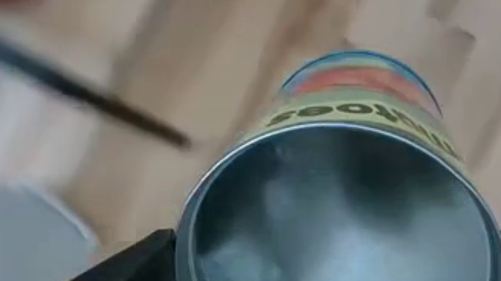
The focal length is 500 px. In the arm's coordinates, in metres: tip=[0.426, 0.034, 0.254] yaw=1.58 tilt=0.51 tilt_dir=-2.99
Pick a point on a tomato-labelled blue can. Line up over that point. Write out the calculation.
Tomato-labelled blue can: at (339, 268)
Where the gripper would land: (332, 252)
Gap right in the image ≈ 0.002 m
Gap up in the image ≈ -0.004 m
Image right, in the arm's axes = (cos(yaw), sin(yaw)) = (cos(1.58), sin(1.58)) = (-0.009, 1.000)
Image up, in the arm's axes = (-sin(yaw), cos(yaw)) = (-1.000, -0.009)
Move = gap right × image right + gap up × image up = 0.002 × (-0.009, 1.000) + (-0.004) × (-1.000, -0.009) = (0.004, 0.002) m
Goal = tip + move = (0.426, 0.034) + (0.004, 0.002) = (0.430, 0.036) m
Distance to move = √(0.004² + 0.002²) = 0.004 m
Lined up already (within 0.02 m)? 0.004 < 0.02, so yes
